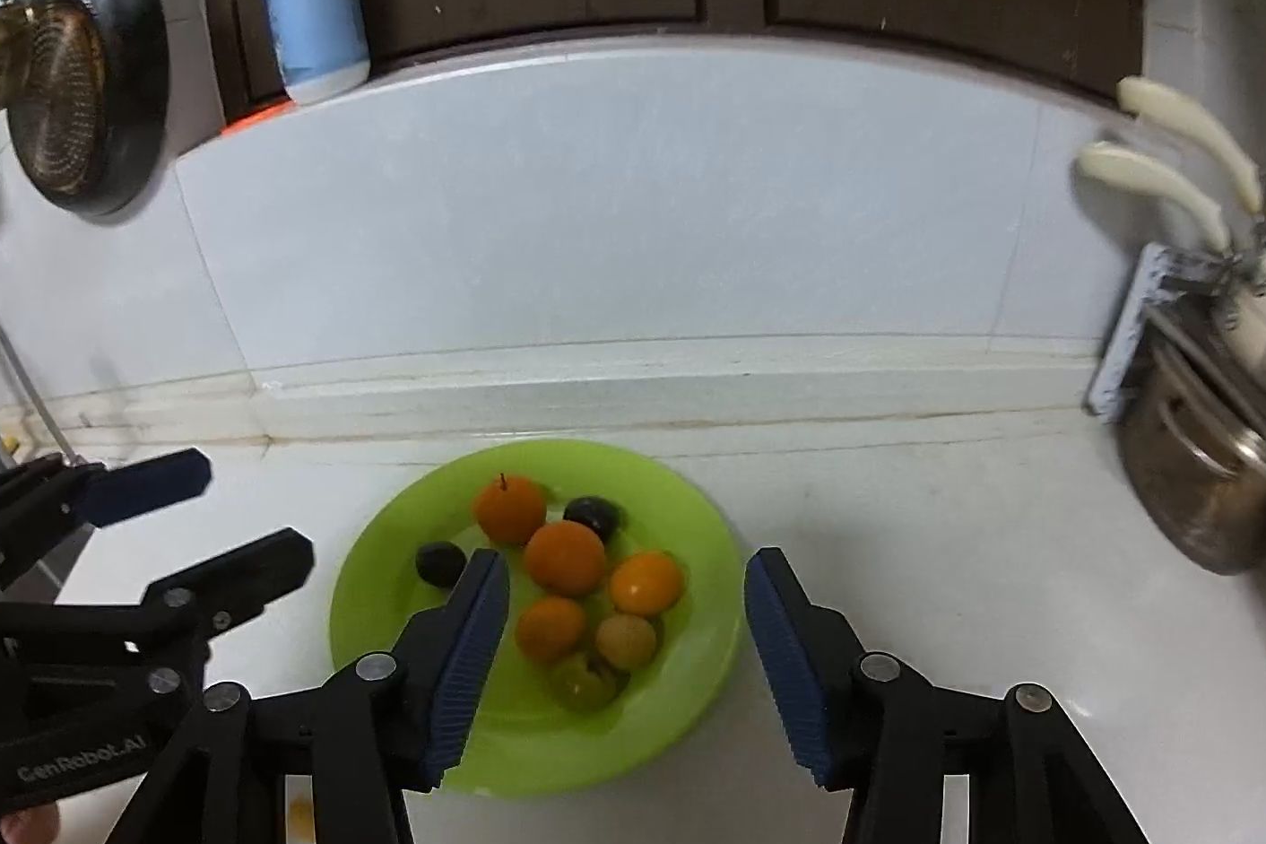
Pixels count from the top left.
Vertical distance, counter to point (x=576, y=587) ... 25 mm
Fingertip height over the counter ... 140 mm
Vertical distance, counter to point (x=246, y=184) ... 206 mm
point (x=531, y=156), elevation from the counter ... 186 mm
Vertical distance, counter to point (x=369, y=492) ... 0 mm
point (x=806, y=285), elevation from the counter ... 99 mm
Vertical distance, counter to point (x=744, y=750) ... 0 mm
